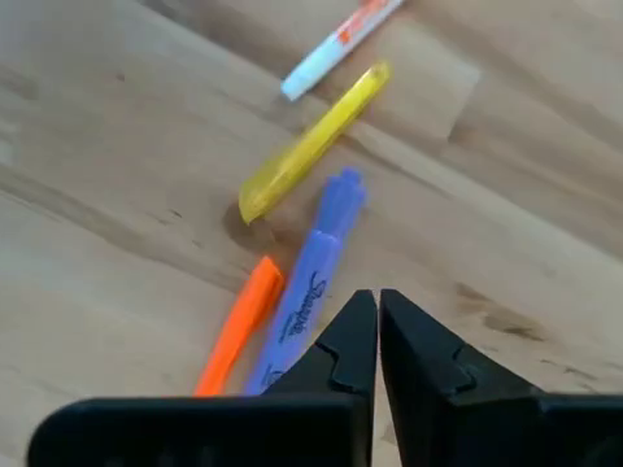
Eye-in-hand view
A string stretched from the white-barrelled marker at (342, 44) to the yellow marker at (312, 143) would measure 4.3 centimeters.
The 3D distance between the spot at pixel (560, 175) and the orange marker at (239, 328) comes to 16.5 centimeters.
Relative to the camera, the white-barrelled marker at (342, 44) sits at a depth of 17.8 centimeters.
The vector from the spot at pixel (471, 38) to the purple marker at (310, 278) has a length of 12.7 centimeters.
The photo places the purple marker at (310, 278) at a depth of 18.6 centimeters.
